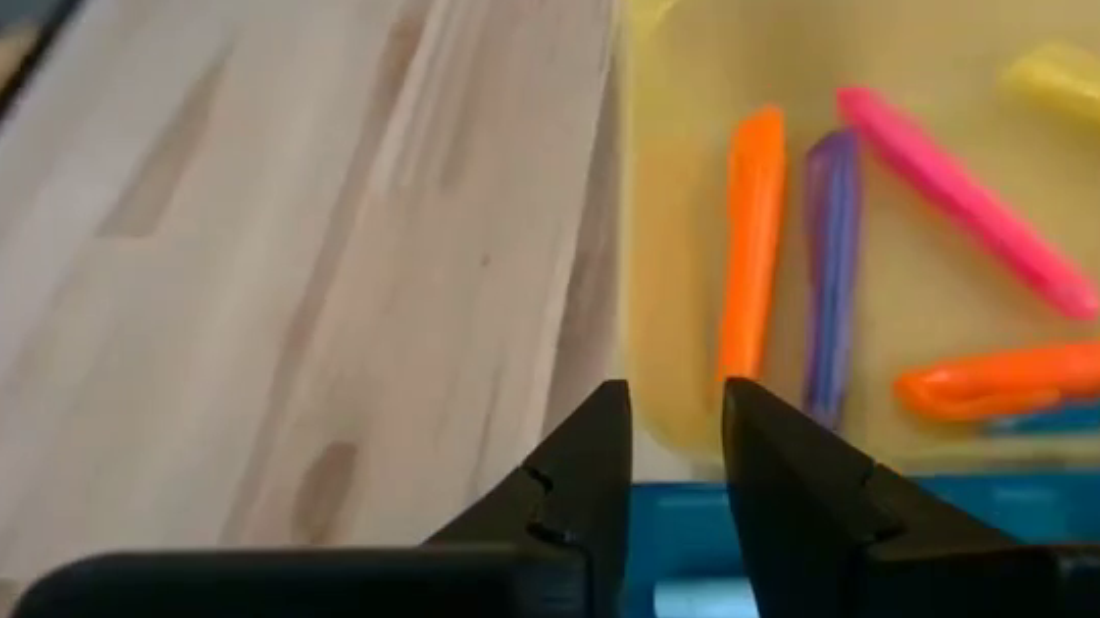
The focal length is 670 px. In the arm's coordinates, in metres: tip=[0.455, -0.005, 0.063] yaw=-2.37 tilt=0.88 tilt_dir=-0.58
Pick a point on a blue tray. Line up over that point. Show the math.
Blue tray: at (1098, 506)
Where the gripper would land: (718, 491)
Error right in the picture: about 0.083 m
Error up in the picture: about -0.008 m
Picture right, in the arm's axes = (cos(yaw), sin(yaw)) = (cos(-2.37), sin(-2.37)) = (-0.717, -0.697)
Picture up, in the arm's axes = (-sin(yaw), cos(yaw)) = (0.697, -0.717)
Move = error right * picture right + error up * picture up = 0.083 * (-0.717, -0.697) + (-0.008) * (0.697, -0.717) = (-0.065, -0.052) m
Target = tip + move = (0.455, -0.005) + (-0.065, -0.052) = (0.390, -0.057) m
Length of the move = sqrt((-0.065)^2 + (-0.052)^2) = 0.083 m
Already lined up (within 0.02 m)? 0.083 >= 0.02, so no
